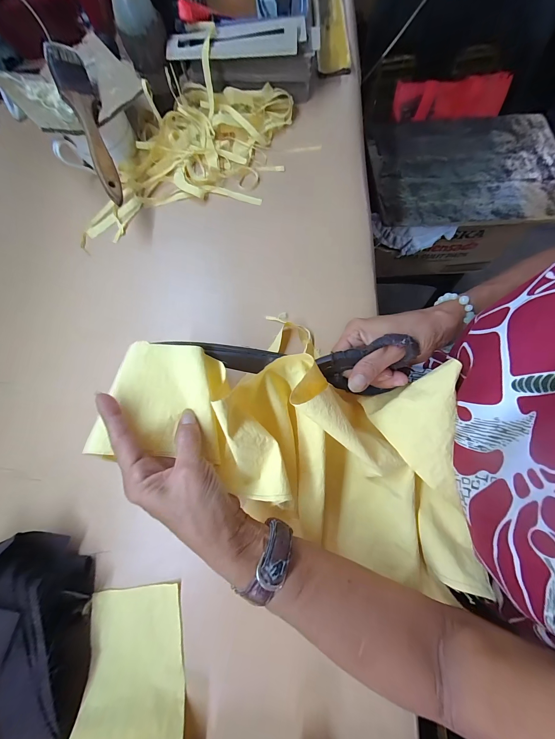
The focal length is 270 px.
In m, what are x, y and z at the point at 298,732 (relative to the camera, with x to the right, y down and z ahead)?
(0.019, 0.330, 0.248)

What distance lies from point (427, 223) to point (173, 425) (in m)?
0.565

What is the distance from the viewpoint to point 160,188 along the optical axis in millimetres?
373

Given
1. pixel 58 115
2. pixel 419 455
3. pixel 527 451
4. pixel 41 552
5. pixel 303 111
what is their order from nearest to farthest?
pixel 527 451 → pixel 419 455 → pixel 41 552 → pixel 58 115 → pixel 303 111

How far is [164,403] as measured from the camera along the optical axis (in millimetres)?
224

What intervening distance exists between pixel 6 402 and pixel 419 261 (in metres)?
0.802

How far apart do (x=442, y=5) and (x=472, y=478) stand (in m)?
0.891

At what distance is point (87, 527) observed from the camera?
11.43 inches

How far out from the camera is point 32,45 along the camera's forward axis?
0.437 metres

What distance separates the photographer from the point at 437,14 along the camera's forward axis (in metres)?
0.559

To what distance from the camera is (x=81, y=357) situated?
354 millimetres

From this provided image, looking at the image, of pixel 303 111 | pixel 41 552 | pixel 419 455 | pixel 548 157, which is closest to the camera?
pixel 419 455

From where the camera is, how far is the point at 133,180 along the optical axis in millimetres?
369

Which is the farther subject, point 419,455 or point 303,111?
point 303,111

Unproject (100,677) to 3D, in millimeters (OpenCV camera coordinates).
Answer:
(-162, 282, 250)

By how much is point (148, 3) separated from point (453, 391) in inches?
20.45

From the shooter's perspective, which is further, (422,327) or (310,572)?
(422,327)

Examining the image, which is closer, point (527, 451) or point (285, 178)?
point (527, 451)

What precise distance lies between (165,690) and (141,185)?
22.15 inches

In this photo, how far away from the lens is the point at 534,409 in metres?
0.167

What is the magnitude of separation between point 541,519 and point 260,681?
0.981ft

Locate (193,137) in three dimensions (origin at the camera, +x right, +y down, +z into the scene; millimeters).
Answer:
(-113, -313, 368)

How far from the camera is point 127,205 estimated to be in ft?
1.210
